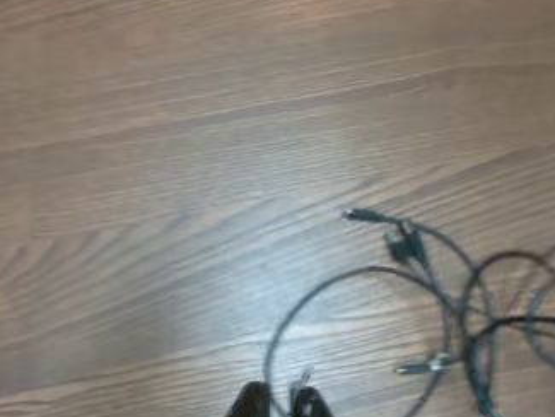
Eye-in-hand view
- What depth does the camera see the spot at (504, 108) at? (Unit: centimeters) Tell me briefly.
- The estimated depth of the spot at (504, 108) from the camera is 58 cm.
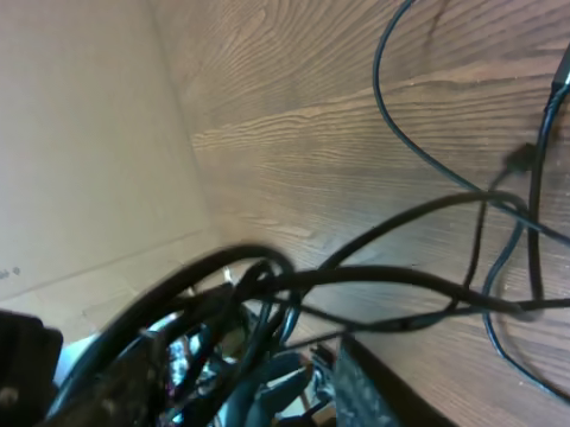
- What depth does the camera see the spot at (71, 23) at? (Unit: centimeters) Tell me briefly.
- The estimated depth of the spot at (71, 23) from the camera is 76 cm.
